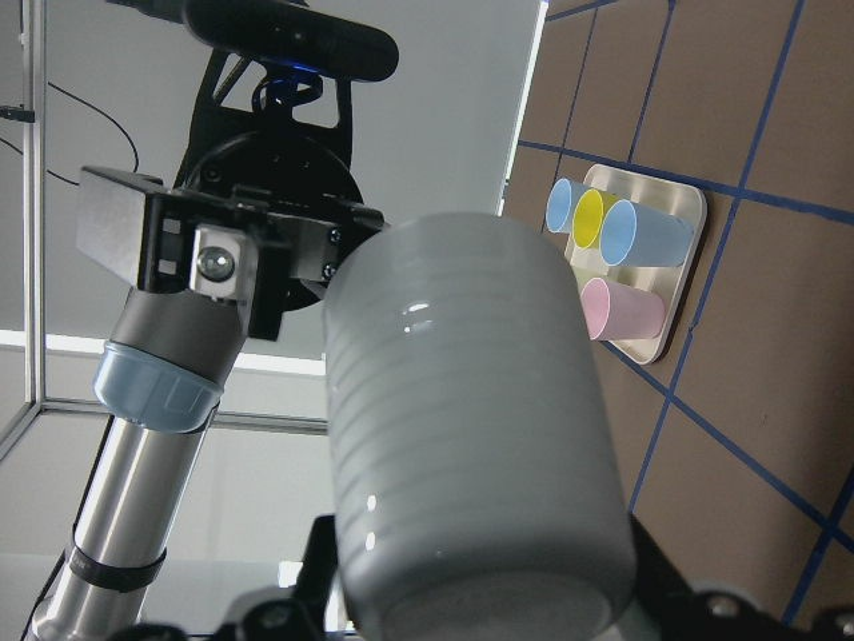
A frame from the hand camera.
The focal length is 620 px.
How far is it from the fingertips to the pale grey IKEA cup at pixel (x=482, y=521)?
61 mm.

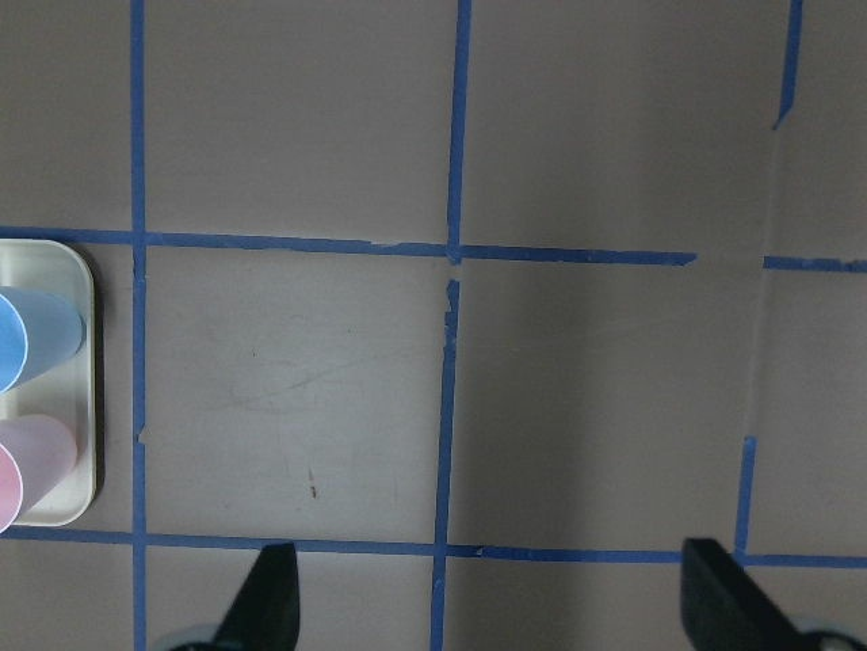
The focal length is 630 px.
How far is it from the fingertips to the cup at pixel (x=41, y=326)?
390 mm.

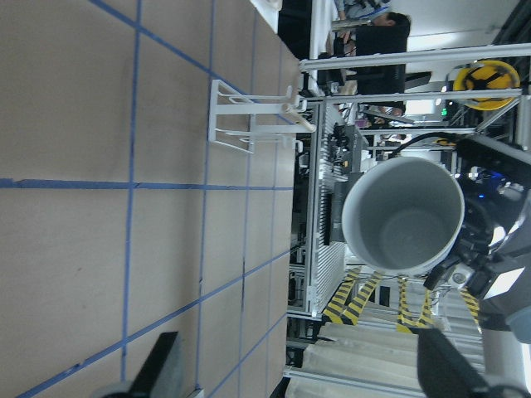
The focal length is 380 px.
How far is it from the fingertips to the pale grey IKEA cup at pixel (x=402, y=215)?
251 mm.

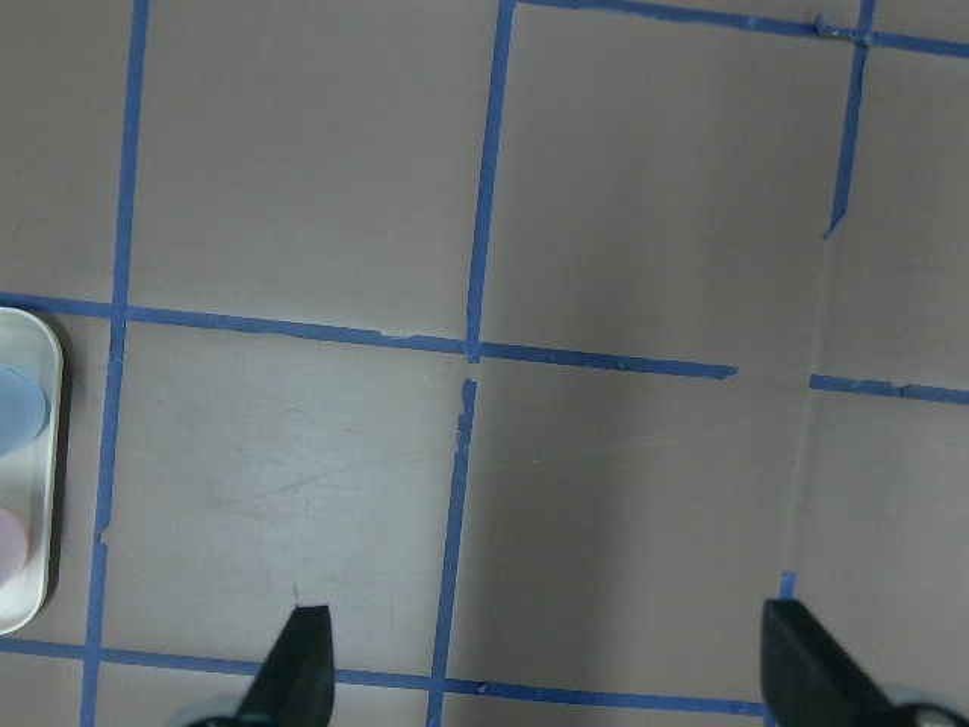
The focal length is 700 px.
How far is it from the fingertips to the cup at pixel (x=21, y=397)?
442 mm.

